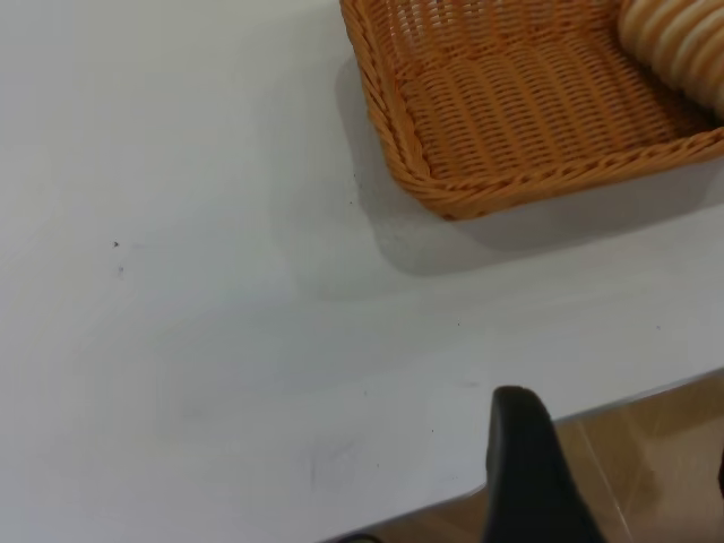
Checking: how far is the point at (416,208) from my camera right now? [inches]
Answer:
19.3 inches
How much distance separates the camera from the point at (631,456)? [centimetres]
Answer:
124.6 centimetres
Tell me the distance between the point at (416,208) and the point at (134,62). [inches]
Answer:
10.2 inches
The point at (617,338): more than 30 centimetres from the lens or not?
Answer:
yes
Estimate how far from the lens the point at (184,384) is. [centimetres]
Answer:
44.5 centimetres
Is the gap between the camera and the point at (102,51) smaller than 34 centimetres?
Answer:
no
